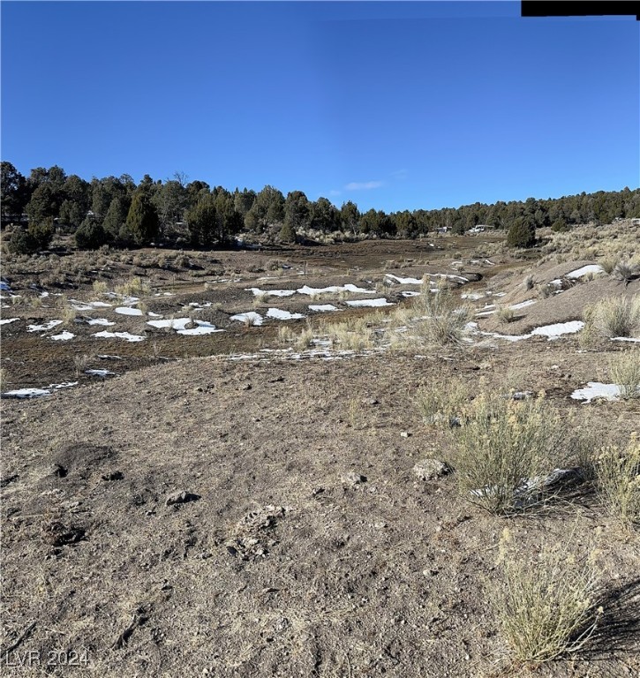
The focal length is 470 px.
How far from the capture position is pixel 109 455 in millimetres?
4859

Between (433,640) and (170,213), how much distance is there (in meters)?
55.0

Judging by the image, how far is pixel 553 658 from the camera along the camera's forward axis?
82.7 inches

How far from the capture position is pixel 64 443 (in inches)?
207

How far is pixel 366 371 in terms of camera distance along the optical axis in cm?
759

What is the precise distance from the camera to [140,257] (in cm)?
3444

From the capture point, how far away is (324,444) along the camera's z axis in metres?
4.72

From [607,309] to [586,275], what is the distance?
7824mm

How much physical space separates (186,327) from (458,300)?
1198cm

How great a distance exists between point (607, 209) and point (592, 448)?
76451mm

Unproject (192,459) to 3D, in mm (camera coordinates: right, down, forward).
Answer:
(-1261, 1195, 4633)

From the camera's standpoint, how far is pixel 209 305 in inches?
775

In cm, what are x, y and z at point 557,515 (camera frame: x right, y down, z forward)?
(163, 121, 321)

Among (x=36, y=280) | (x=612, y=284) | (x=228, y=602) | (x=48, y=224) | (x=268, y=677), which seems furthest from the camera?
(x=48, y=224)

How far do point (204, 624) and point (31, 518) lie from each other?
2040 mm

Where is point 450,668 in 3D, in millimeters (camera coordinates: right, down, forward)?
(592, 1494, 2117)

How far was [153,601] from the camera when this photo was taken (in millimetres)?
2682

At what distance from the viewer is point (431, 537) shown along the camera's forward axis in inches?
122

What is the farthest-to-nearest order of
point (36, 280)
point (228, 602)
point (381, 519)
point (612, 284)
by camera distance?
point (36, 280), point (612, 284), point (381, 519), point (228, 602)

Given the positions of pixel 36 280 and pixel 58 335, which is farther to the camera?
pixel 36 280

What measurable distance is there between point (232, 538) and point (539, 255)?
41689 mm

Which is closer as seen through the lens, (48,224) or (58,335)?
(58,335)

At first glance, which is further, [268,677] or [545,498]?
[545,498]
